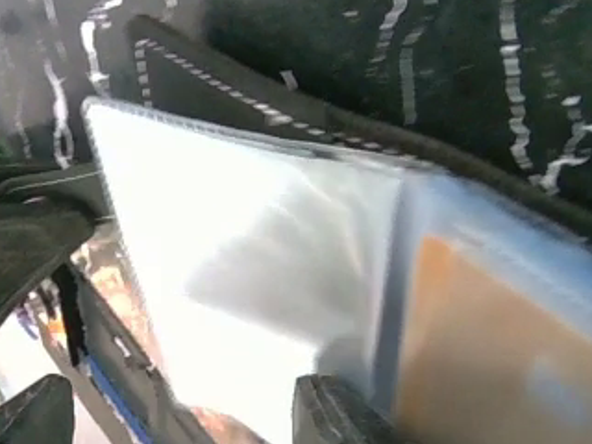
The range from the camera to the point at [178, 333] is 16.6 cm.
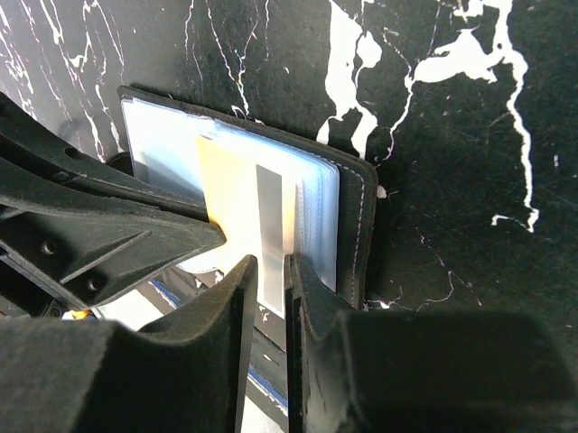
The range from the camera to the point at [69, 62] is 22.5 cm.
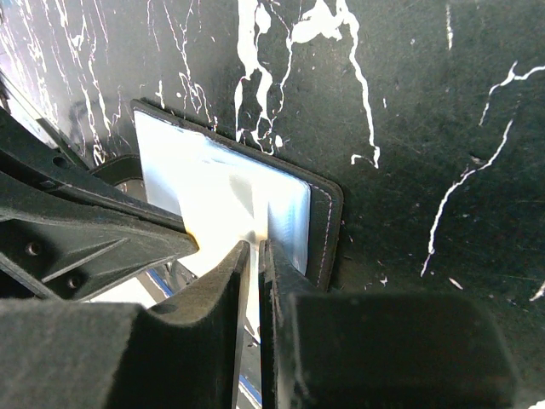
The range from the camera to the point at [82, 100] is 28.9 cm.
